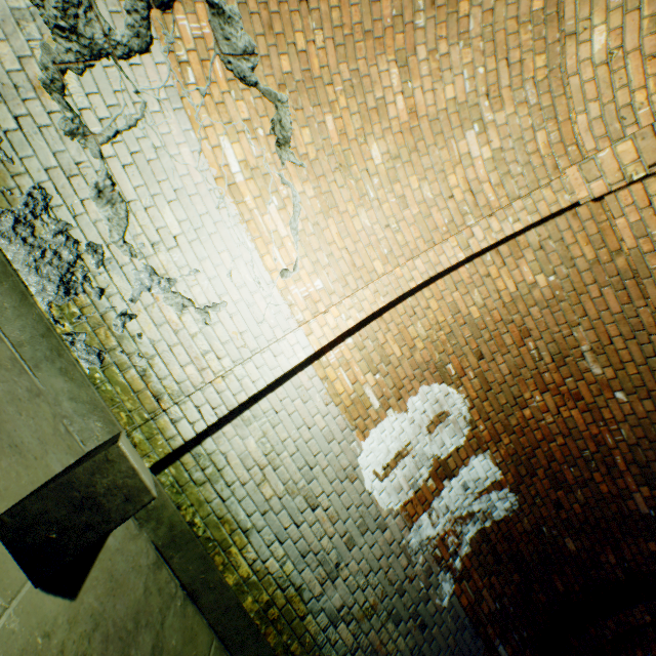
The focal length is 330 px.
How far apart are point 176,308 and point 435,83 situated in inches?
128

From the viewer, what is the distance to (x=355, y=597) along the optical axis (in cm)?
305

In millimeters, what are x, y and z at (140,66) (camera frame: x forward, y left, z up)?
(2443, 1393, 1951)

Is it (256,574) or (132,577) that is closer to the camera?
(132,577)

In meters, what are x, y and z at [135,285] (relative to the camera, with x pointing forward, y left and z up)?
(2.53, 1.48, 0.33)

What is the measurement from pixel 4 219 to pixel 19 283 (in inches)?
17.0

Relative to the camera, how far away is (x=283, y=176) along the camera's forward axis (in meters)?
3.23

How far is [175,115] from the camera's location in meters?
2.64

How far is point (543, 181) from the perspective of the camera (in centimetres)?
325

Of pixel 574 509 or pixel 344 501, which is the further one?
pixel 574 509

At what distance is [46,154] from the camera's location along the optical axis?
219 cm

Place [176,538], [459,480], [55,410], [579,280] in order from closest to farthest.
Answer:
[55,410], [176,538], [579,280], [459,480]

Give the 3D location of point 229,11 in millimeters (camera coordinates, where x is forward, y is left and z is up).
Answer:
(2697, 813, 2600)

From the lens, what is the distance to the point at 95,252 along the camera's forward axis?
239 cm

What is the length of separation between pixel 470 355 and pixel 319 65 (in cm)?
342

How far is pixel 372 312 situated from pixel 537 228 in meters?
1.93

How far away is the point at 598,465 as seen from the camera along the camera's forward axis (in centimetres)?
393

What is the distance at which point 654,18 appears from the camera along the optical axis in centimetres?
232

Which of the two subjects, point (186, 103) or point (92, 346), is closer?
point (92, 346)

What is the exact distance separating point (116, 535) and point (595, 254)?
4.61 metres

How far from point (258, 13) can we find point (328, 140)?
1123 millimetres

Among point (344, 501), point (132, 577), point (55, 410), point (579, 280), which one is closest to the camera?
point (132, 577)

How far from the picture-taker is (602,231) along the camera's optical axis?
3160 mm
